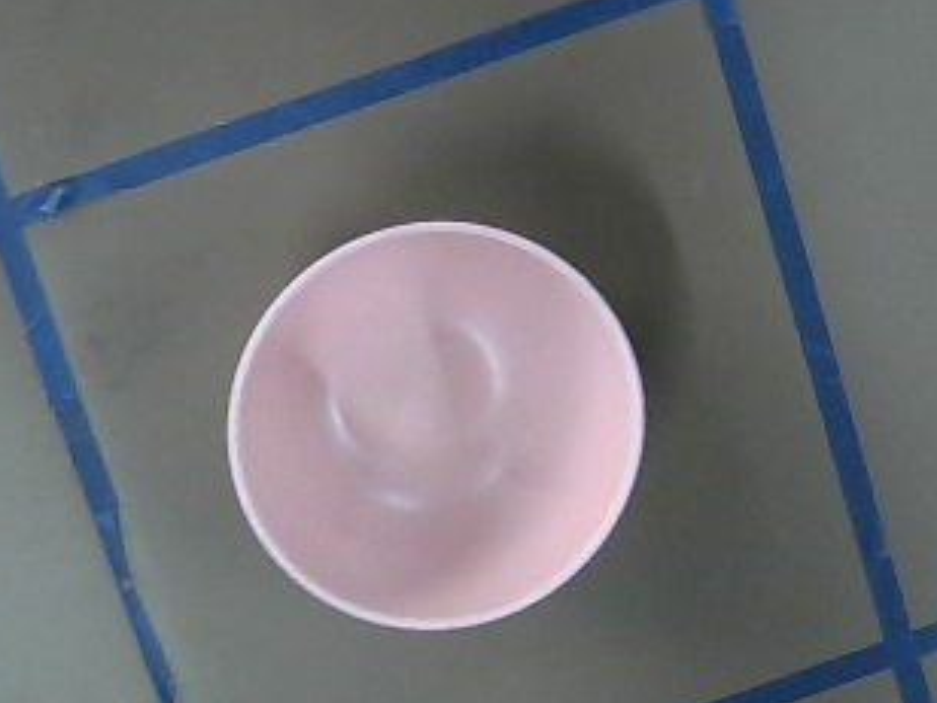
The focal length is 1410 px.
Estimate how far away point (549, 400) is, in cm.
43.0
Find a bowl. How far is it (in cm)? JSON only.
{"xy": [439, 397], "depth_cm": 44.4}
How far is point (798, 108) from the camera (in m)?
0.44
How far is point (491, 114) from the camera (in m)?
0.44
